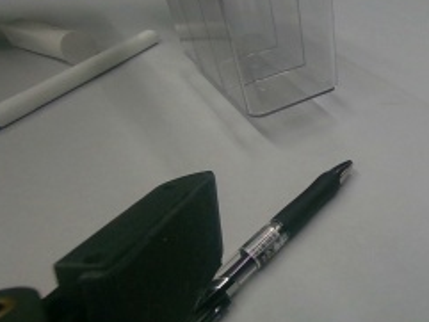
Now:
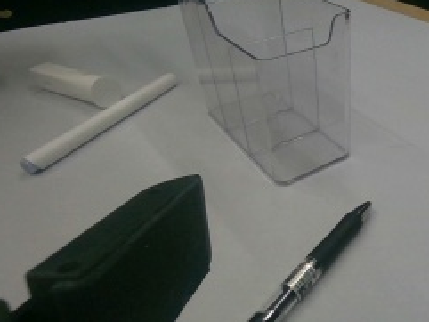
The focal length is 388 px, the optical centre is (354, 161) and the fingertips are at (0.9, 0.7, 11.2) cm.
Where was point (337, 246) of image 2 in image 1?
[308, 209]
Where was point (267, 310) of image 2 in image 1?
[221, 277]
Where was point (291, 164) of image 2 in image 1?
[267, 98]
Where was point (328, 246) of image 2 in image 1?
[298, 208]
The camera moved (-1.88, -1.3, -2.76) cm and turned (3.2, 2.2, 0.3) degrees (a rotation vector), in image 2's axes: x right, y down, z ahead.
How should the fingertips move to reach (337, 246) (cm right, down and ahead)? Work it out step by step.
Same point in image 1: (308, 209)
Lens distortion: small
With the camera's turn undone = (308, 209) rotated by (-3.2, -2.2, -0.3) degrees = (293, 232)
Shift in x = 293 - 337 = -44 px
Pixels from centre = 293 - 354 = -61 px
Depth = (focal length * move right - pixels from centre * move ahead) / shift = (388 * (-1.88) - (-61) * (-2.76)) / (-44) = (-729.44 - 168.36) / (-44) = -897.8 / (-44) = 20.4 cm
Right of the camera = (x - centre x) * depth / focal length = (337 - 354) * 20.4 / 388 = -0.9 cm
Down from the camera = (y - centre y) * depth / focal length = (246 - 161) * 20.4 / 388 = 4.5 cm
Offset = (right, down, depth) - fingertips = (-0.9, 4.5, 20.4) - (0.9, 0.7, 11.2) = (-1.8, 3.8, 9.2) cm
Between the fingers? no
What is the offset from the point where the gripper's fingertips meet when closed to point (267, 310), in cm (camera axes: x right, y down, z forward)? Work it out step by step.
Same point in image 1: (221, 277)
Lens distortion: small
With the camera's turn undone = (221, 277) rotated by (-3.2, -2.2, -0.3) degrees = (202, 304)
Shift in x = 202 - 267 = -65 px
Pixels from centre = 202 - 354 = -152 px
Depth = (focal length * move right - pixels from centre * move ahead) / shift = (388 * (-1.88) - (-152) * (-2.76)) / (-65) = (-729.44 - 419.52) / (-65) = -1148.96 / (-65) = 17.7 cm
Right of the camera = (x - centre x) * depth / focal length = (267 - 354) * 17.7 / 388 = -4.0 cm
Down from the camera = (y - centre y) * depth / focal length = (310 - 161) * 17.7 / 388 = 6.8 cm
Offset = (right, down, depth) - fingertips = (-4.0, 6.8, 17.7) - (0.9, 0.7, 11.2) = (-4.9, 6.1, 6.5) cm
Between the fingers? no
